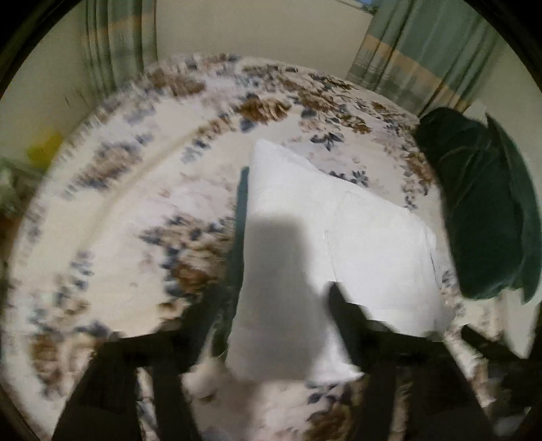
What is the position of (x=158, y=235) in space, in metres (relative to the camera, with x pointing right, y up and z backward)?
(-0.193, -0.014, -0.306)

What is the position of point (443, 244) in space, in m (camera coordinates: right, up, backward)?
(0.497, -0.048, -0.457)

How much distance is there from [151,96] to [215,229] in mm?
536

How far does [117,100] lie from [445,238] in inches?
45.33

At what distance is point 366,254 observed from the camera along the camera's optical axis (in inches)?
8.82

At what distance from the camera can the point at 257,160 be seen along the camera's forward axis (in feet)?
0.828

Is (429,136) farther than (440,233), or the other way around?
(429,136)

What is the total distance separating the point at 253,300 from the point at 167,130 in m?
0.453

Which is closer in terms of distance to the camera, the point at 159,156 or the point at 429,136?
the point at 159,156

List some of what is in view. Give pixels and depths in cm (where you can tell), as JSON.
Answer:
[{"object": "dark green pillow", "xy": [481, 210]}, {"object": "floral bedspread", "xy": [136, 210], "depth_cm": 31.4}, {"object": "white pants", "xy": [325, 244], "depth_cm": 21.6}]

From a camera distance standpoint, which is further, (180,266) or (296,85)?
(296,85)

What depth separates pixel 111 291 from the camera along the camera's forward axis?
9.65 inches

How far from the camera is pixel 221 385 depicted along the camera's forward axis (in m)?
0.229

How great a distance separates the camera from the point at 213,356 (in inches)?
9.75

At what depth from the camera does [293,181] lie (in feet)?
0.785

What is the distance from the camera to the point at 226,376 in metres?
0.237

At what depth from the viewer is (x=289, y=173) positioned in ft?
0.796

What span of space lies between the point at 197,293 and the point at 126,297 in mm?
122
